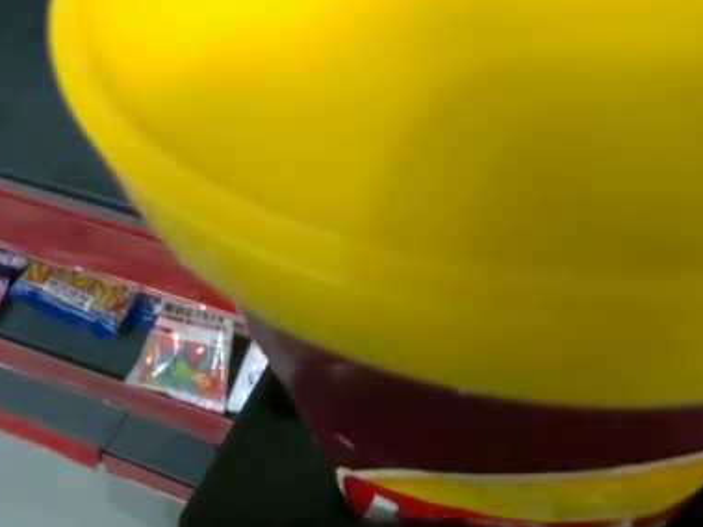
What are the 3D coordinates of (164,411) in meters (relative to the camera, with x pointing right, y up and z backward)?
(-0.217, -0.174, -0.764)

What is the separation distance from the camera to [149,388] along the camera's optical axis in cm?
75.9

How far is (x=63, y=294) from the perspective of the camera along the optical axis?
81.5cm

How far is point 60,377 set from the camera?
2.706 ft

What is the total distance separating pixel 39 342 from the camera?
814 mm

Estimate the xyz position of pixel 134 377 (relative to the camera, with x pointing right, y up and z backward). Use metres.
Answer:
(-0.251, -0.135, -0.767)

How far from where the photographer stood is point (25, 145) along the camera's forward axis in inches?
15.64

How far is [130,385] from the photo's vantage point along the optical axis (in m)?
0.767

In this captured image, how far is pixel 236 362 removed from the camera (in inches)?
29.51

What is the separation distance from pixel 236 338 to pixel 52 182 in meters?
0.412

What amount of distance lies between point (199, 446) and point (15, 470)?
0.358 meters

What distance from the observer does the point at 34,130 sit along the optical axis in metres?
0.405

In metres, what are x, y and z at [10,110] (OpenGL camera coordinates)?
(-0.211, 0.096, -0.418)

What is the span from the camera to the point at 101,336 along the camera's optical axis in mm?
803
